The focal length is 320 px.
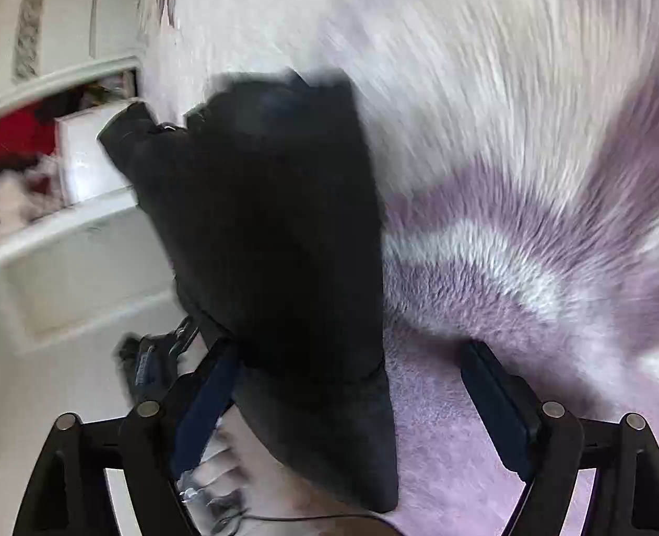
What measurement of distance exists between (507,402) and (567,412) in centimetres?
1.8

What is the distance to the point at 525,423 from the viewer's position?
0.063 m

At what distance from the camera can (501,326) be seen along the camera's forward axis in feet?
0.301

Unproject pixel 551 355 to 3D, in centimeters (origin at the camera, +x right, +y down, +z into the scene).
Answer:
(6.6, 2.8, 7.8)

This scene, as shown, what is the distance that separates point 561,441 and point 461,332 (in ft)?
0.190

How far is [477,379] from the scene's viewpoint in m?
0.093

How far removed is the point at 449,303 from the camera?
10.7 cm

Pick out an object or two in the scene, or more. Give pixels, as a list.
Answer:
- jacket [290,235]
- cable [226,520]

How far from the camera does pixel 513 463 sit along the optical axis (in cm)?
6.4

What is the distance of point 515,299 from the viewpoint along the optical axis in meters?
0.084

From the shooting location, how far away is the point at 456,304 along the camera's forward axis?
0.344 ft

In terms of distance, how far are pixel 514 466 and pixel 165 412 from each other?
0.092 meters

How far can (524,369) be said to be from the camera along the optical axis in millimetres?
89

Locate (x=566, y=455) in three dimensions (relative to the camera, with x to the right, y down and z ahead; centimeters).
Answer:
(5.1, 4.3, 4.8)
